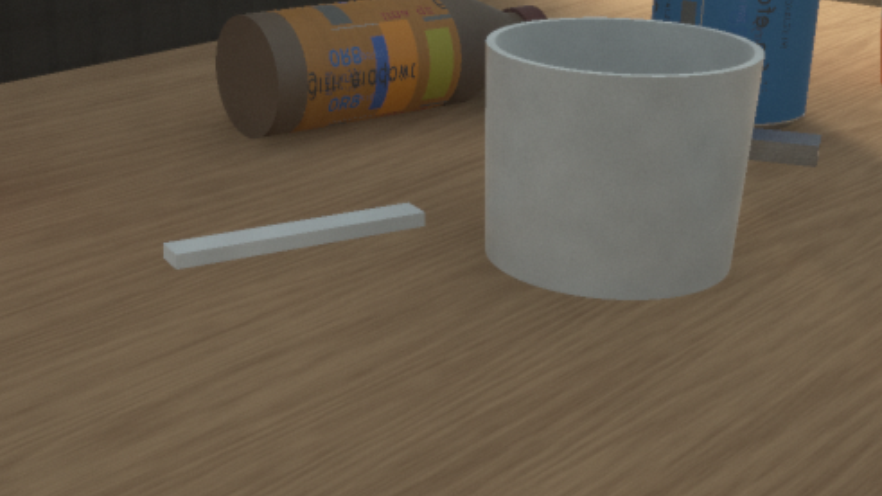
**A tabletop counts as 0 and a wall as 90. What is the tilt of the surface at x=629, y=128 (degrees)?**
~88 degrees

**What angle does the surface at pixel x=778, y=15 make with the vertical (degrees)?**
~0 degrees

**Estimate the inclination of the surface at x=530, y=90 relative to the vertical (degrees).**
~2 degrees

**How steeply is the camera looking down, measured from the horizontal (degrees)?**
~21 degrees

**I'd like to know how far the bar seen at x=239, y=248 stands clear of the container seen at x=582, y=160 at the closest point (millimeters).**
~25 millimetres

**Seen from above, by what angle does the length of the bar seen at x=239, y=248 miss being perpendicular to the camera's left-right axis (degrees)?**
~58 degrees

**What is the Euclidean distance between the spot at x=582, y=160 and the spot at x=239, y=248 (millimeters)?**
~122 millimetres

